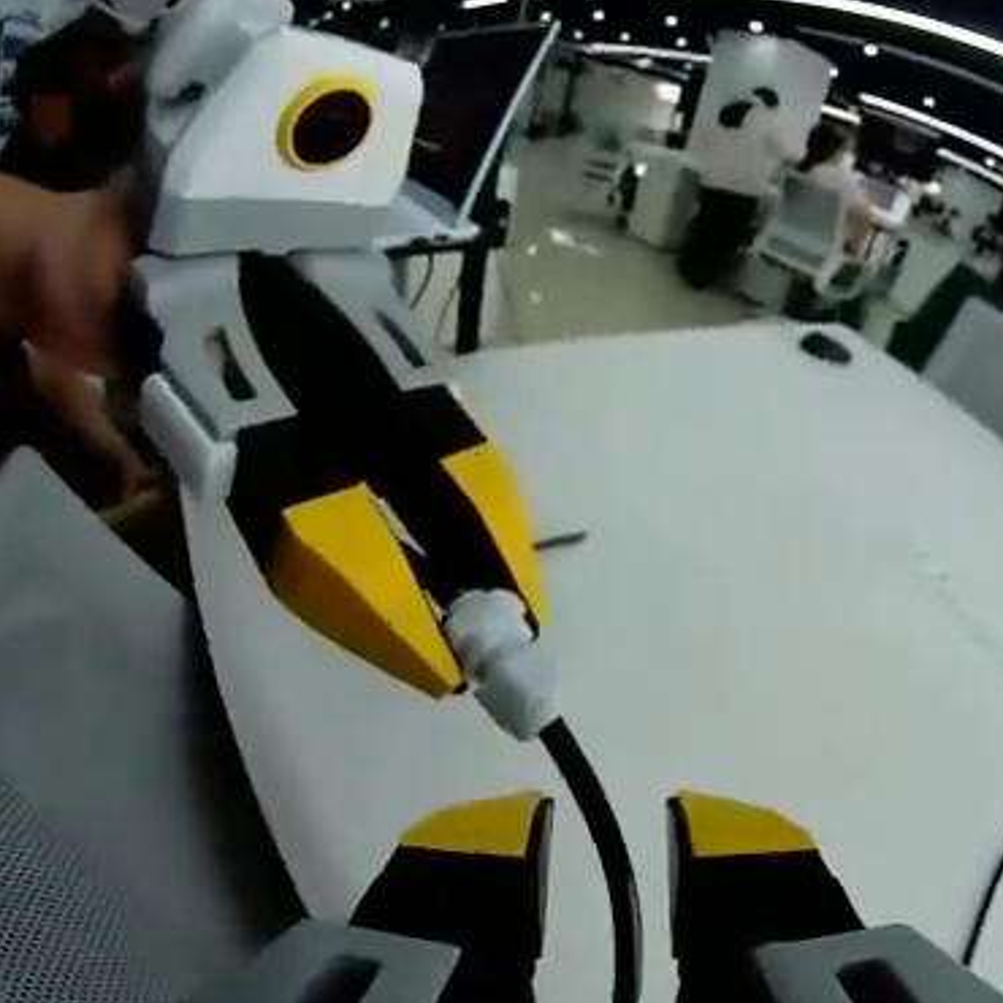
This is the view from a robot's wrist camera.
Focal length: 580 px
Please estimate the real-world length of the gland at pixel [500, 649], taking its longest visible dimension. Use centimetres.
It comes to about 3.1 centimeters.
For my lab report, what is the width of the gland at pixel [500, 649] (centimetres)?
Somewhere near 1.7 centimeters.
What's the depth to the gland at pixel [500, 649] (centimetres)?
It's about 10.8 centimeters away.
